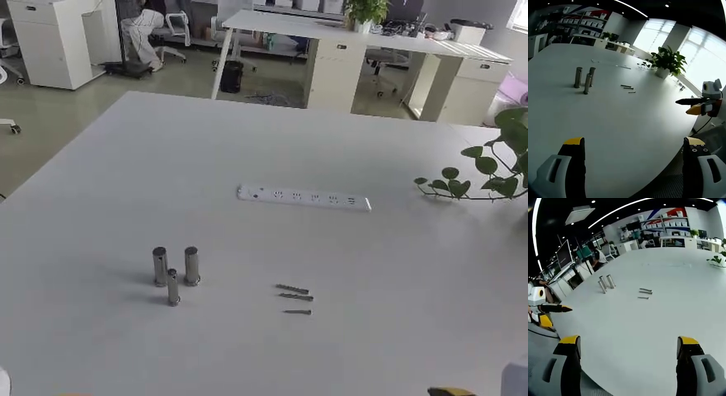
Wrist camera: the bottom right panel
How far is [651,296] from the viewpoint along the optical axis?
0.28 metres

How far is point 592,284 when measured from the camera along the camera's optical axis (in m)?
0.53

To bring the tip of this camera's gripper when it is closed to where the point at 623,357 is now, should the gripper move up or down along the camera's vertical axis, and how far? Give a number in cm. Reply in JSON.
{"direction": "down", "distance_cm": 6.7}

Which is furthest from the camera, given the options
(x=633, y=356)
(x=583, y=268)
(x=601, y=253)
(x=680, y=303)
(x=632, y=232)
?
(x=632, y=232)

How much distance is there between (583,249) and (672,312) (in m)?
2.04

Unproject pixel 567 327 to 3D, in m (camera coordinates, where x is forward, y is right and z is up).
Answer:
(0.283, -0.241, -0.124)

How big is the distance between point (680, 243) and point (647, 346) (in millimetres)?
4883

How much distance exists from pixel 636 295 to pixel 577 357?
0.27 m

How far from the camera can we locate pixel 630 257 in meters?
0.78

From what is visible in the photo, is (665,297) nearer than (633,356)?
No

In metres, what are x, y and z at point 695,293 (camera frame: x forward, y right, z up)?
(0.229, 0.231, 0.014)

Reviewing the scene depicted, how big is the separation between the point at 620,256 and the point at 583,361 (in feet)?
3.40

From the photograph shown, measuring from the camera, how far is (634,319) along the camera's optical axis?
234 mm

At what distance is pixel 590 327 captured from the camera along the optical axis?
255 millimetres

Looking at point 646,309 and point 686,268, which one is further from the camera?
point 686,268

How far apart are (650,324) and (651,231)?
5.62m

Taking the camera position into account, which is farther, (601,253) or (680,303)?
(601,253)

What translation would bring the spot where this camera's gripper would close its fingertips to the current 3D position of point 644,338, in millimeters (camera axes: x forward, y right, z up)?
(59, 40, -31)

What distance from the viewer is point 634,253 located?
0.90 m

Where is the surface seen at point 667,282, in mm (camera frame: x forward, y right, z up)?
(319, 161, 59)

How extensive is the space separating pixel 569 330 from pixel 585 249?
189.1 cm

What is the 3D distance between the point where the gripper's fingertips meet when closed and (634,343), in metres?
0.07

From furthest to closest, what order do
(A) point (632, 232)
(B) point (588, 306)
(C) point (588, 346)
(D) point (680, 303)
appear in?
(A) point (632, 232) → (B) point (588, 306) → (D) point (680, 303) → (C) point (588, 346)

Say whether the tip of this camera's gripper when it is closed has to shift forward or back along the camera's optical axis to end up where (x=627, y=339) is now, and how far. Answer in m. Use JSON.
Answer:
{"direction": "forward", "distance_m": 0.070}

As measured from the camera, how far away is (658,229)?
12.183ft

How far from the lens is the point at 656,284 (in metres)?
0.33

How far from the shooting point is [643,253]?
31.07 inches
